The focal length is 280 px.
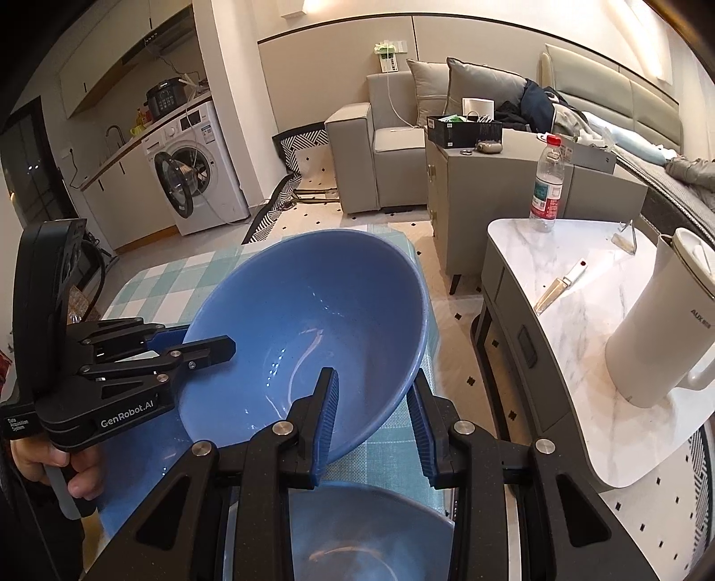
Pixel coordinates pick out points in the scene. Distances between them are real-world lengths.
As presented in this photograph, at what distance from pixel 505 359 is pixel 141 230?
2.676 m

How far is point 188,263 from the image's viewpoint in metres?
0.468

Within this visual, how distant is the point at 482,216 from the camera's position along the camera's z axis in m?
0.645

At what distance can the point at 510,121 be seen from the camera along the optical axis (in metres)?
0.959

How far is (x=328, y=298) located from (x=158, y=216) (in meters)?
2.262

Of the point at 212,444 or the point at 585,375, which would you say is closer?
the point at 212,444

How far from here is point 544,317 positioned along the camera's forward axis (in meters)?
0.374

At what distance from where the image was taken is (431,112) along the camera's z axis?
4.127 feet

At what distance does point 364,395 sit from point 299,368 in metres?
0.064

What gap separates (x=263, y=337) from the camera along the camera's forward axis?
21.1cm

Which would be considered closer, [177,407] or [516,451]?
[516,451]

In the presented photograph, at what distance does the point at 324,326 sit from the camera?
21.5 cm

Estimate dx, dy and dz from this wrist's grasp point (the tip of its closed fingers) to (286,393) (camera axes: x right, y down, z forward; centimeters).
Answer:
(-6.5, 2.8, 6.7)

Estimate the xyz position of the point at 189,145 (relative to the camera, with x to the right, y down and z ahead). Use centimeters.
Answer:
(-107.0, -96.7, 113.2)

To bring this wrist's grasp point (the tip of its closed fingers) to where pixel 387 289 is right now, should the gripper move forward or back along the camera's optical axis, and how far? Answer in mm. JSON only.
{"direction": "forward", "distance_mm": 49}

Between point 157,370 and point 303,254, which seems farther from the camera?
point 303,254

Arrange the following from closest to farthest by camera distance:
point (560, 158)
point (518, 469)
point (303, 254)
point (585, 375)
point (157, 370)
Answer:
point (518, 469)
point (157, 370)
point (303, 254)
point (585, 375)
point (560, 158)

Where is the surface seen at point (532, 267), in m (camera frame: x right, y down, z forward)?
(0.311, -0.081, 0.453)

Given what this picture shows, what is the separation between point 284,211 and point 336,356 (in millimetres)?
1582

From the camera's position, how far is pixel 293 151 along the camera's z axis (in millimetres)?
1730

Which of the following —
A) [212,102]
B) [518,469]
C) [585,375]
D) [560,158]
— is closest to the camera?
[518,469]

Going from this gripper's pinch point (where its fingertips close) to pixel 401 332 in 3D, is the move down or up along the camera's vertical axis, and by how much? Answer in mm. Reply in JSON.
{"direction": "up", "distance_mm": 23}

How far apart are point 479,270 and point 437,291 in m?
0.191

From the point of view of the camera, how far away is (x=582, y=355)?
12.40 inches

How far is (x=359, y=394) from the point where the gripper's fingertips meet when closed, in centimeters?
5.1

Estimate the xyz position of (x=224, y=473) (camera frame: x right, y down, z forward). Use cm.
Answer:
(-4.4, 4.9, 6.2)

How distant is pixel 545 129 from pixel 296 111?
159.4 centimetres
